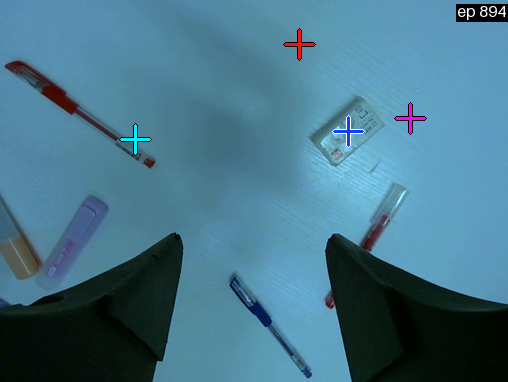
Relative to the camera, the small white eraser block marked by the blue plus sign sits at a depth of 264 millimetres.
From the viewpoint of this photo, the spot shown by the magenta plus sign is 273 millimetres away.
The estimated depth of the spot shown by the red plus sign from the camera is 260 millimetres.
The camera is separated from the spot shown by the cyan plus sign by 288 millimetres.
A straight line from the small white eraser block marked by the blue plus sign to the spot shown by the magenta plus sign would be 59 millimetres long.
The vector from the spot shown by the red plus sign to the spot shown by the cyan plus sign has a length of 168 millimetres.
